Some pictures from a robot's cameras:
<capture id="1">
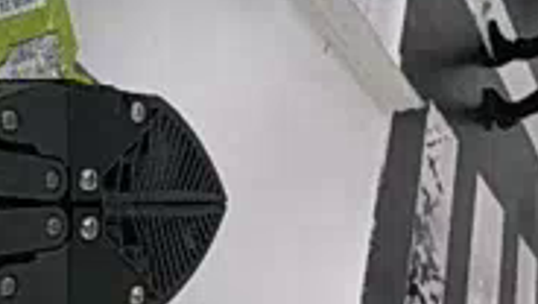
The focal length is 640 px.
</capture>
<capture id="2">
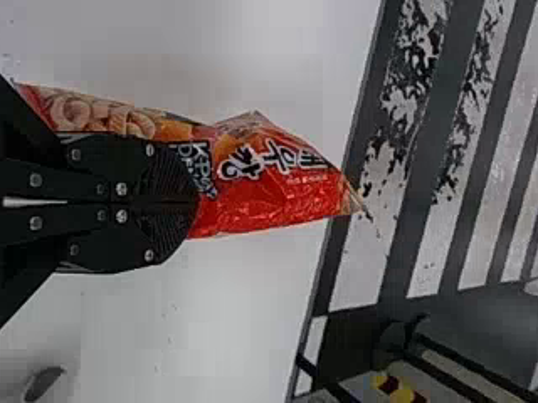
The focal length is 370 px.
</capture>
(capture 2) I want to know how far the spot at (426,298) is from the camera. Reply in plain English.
About 7.8 feet.

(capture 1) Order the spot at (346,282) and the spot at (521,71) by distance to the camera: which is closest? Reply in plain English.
The spot at (346,282) is in front.

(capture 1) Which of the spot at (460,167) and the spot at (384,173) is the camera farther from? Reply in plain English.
Probably the spot at (460,167).

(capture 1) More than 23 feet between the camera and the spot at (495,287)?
no

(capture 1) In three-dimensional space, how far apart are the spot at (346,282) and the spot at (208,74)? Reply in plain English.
Best guess: 0.8 feet.

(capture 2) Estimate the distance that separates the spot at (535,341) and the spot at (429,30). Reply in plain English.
The distance is about 16.4 feet.

